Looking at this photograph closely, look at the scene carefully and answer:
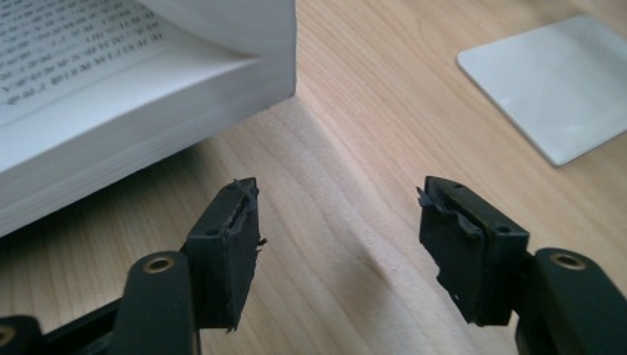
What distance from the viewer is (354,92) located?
164 millimetres

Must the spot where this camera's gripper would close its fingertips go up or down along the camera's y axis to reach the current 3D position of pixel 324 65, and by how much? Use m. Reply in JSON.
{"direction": "up", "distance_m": 0.066}

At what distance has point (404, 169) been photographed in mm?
145

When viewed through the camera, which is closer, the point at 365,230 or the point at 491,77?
the point at 365,230

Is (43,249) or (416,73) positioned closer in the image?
(43,249)

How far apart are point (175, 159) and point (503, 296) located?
12.2cm

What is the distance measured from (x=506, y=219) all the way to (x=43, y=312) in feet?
0.44

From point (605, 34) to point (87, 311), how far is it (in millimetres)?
330

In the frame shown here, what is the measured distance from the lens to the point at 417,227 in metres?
0.13

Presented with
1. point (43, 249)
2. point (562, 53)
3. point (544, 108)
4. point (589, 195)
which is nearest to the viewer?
point (43, 249)

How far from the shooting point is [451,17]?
0.686 ft

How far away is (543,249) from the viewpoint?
6.5 cm

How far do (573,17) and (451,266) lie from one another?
0.830ft

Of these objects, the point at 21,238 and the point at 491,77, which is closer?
the point at 21,238

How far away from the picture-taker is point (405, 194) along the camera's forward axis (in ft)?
0.46

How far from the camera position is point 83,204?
0.12 m

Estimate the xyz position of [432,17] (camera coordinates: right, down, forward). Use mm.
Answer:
(77, -103, 206)

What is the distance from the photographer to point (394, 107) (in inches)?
6.41

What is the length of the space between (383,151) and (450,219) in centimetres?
7.1

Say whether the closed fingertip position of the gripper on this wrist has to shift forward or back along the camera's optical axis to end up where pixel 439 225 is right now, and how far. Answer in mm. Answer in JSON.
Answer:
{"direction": "back", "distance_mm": 26}

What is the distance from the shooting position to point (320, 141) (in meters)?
0.15

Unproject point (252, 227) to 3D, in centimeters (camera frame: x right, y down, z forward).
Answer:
(-1.6, 1.3, 8.7)

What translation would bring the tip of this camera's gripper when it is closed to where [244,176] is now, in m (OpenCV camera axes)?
(-0.037, -0.007, 0.020)

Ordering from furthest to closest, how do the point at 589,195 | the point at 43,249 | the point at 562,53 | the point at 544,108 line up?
the point at 562,53, the point at 544,108, the point at 589,195, the point at 43,249

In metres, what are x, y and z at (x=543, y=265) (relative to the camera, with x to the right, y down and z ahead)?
(0.044, 0.017, 0.060)

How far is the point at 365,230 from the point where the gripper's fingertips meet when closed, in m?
0.03

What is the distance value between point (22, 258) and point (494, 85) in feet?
0.74
